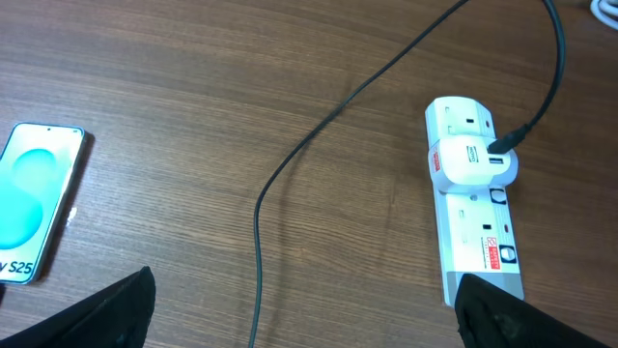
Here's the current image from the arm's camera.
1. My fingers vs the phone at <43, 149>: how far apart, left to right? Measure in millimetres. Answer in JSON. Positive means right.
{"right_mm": -248}
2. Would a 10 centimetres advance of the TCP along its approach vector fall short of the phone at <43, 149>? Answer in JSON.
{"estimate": true}
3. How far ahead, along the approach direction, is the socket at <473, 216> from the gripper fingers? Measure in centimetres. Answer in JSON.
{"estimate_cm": 16.9}
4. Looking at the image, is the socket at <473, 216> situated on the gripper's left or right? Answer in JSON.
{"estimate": "right"}
